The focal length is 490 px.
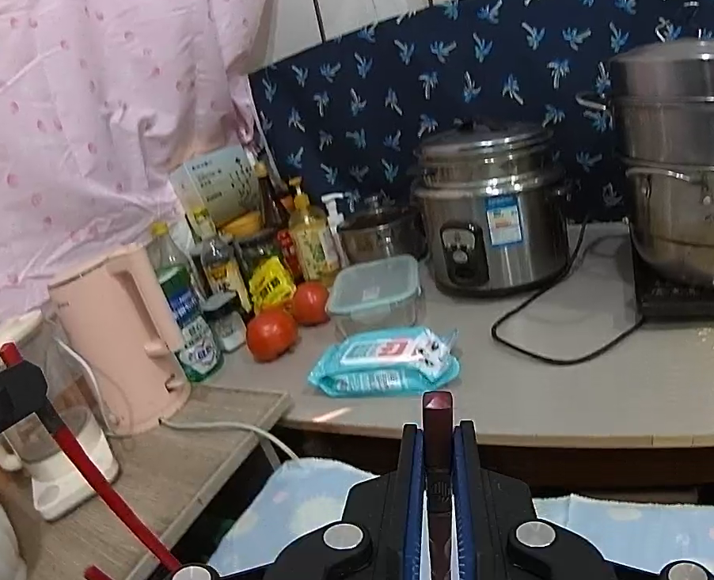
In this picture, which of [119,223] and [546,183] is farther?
[119,223]

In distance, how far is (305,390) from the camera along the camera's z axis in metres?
0.681

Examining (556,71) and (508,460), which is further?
(556,71)

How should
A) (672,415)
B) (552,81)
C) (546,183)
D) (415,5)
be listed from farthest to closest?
(415,5)
(552,81)
(546,183)
(672,415)

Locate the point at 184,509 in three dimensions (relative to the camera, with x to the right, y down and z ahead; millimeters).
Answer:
(-194, 229, 470)

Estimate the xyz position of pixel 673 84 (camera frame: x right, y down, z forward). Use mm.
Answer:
(355, -250, 448)

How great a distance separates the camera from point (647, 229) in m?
0.573

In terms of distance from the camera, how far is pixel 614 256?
80.8 cm

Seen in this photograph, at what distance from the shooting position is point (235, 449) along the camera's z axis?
550 mm

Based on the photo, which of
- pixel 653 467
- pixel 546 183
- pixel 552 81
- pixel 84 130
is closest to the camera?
pixel 653 467

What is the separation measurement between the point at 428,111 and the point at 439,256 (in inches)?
14.87

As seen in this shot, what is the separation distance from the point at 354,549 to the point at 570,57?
3.095 ft

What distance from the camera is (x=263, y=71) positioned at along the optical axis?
110.7 centimetres

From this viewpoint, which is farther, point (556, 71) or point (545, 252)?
point (556, 71)

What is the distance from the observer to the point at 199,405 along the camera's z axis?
0.671 m

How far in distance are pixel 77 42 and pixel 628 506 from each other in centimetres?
109.9

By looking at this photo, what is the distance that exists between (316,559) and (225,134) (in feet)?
3.865

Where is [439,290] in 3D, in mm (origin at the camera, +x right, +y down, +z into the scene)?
(147, 0, 867)

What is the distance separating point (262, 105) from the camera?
45.56 inches

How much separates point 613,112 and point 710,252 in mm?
234

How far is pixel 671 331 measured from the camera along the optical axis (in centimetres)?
54.8

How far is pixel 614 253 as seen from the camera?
0.815 metres

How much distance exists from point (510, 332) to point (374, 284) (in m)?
0.235
